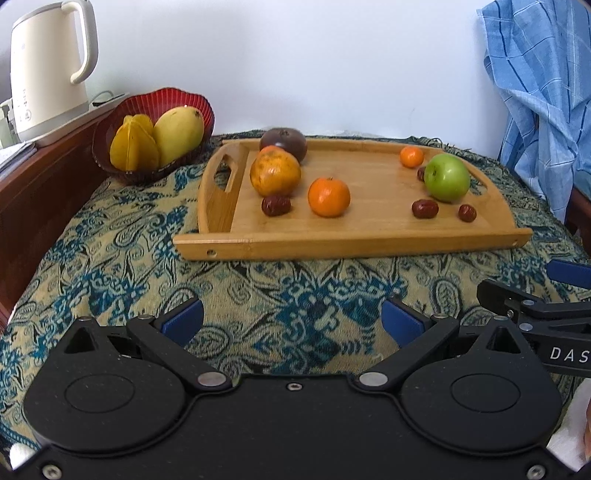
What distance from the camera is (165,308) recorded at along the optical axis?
19.3 cm

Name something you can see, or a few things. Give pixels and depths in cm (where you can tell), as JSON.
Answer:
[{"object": "green apple", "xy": [447, 177], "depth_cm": 27.9}, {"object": "mango", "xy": [177, 133], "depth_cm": 35.1}, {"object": "red bowl", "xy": [166, 100], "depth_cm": 43.8}, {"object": "dark round fruit", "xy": [283, 142]}, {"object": "cream kettle", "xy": [48, 63]}, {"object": "starfruit", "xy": [134, 146], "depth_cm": 31.5}]

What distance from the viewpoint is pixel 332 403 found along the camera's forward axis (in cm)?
5.3

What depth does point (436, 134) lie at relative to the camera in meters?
0.628

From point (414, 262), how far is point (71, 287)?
0.335m

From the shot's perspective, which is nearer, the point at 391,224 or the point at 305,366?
the point at 305,366

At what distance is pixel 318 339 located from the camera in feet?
0.585

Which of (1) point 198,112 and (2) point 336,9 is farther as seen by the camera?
(2) point 336,9

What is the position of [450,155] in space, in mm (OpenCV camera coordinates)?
(188, -93, 285)

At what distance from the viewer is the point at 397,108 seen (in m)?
0.589

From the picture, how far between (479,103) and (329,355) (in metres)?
0.756

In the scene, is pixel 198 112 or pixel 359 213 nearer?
pixel 359 213

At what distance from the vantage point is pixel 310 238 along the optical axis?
219 millimetres

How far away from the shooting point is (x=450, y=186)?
0.919 feet

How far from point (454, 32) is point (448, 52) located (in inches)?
2.41

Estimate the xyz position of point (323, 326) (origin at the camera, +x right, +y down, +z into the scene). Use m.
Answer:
(0.020, 0.066, 0.186)

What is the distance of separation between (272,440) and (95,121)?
0.559 m

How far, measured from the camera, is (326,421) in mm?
47
